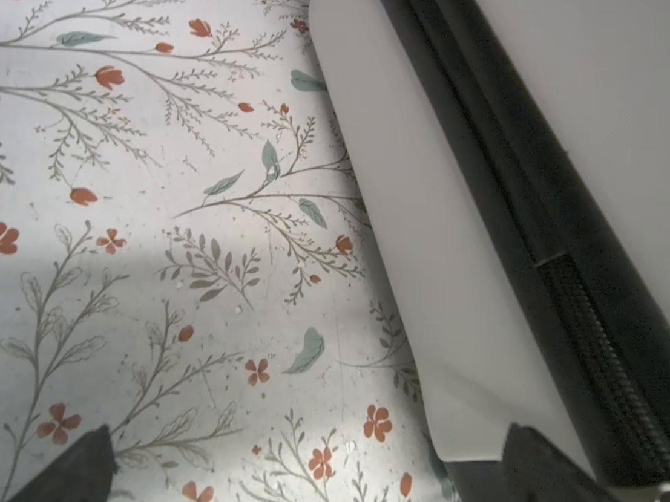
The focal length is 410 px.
Input: What lateral and vertical jog brings the TCP onto the line toward the luggage in millimeters?
Output: 73 millimeters right / 85 millimeters up
Input: How far forward, along the gripper's axis, is the luggage from the tips of the jaws in millimeters?
Output: 112 millimeters
